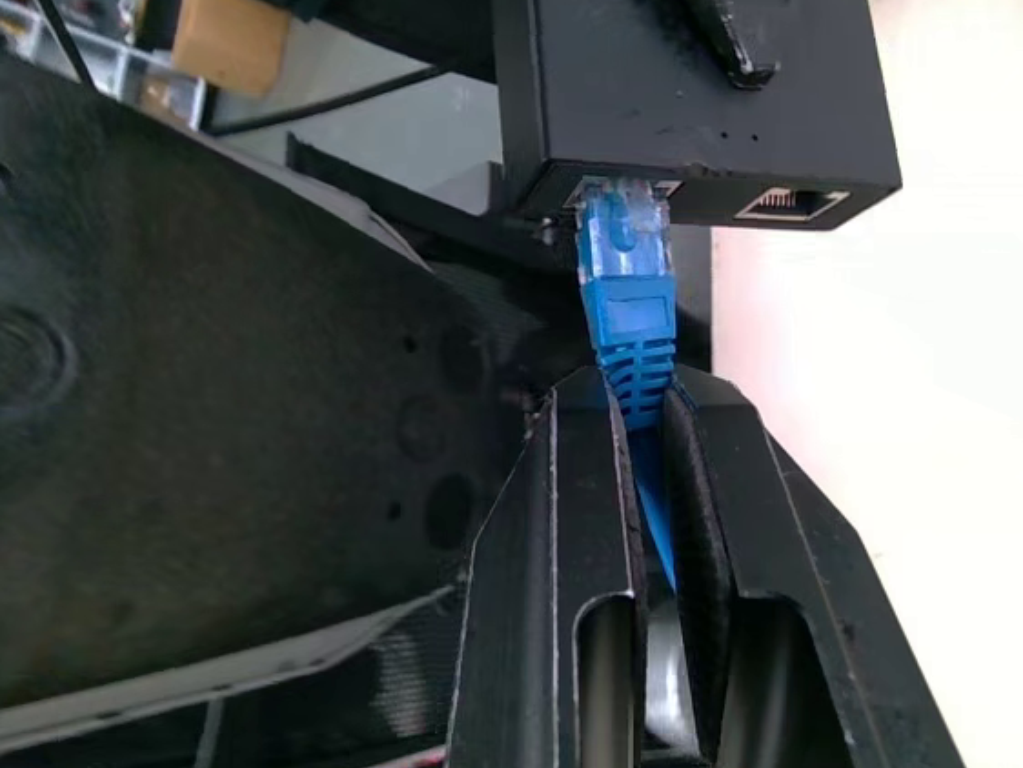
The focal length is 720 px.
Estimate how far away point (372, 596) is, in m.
0.25
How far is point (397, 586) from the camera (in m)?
0.25
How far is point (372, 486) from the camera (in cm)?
24.8
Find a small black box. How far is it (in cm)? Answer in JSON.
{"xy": [612, 82], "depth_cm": 8.7}
